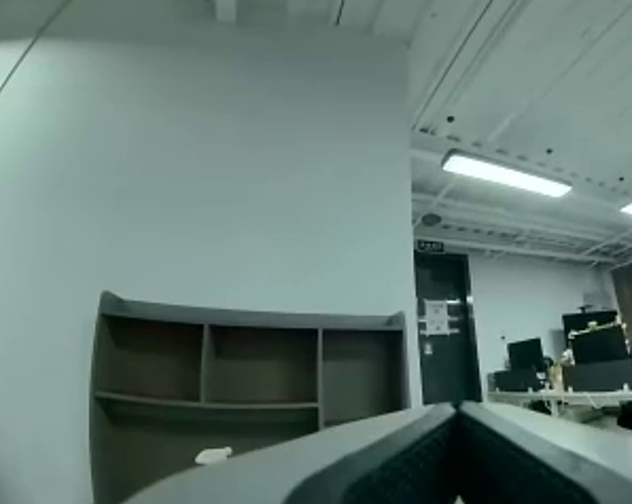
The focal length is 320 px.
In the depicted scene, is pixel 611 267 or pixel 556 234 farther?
pixel 611 267

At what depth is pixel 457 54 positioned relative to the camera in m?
1.62

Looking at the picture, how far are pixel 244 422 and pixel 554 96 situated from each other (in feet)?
8.36

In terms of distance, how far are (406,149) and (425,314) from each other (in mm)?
2904

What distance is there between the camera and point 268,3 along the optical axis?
1559 mm

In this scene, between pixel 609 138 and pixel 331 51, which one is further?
pixel 609 138

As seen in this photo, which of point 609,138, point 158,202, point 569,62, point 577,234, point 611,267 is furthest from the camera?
point 611,267

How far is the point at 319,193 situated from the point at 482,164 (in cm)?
132.5

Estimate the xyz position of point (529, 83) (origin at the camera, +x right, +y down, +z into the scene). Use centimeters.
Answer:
(132.4, -116.9, 164.9)

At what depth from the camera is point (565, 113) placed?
5.830ft

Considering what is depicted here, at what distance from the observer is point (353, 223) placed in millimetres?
1189

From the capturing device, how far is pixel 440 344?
3.66 meters

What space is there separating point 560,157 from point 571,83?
92.0 cm

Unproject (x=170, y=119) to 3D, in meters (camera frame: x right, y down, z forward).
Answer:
(-0.592, -0.503, 1.264)

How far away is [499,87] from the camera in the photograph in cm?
175.9

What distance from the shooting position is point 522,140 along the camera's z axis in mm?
2158

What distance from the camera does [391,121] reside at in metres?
1.40

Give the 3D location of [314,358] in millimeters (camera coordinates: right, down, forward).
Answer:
(-14, 335, 1012)

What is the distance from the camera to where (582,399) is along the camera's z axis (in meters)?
1.84

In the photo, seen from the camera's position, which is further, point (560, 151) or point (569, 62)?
point (560, 151)

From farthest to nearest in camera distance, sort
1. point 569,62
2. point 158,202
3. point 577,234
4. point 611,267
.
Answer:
point 611,267 → point 577,234 → point 569,62 → point 158,202

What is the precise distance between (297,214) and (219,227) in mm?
268

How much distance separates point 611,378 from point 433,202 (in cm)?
217.6
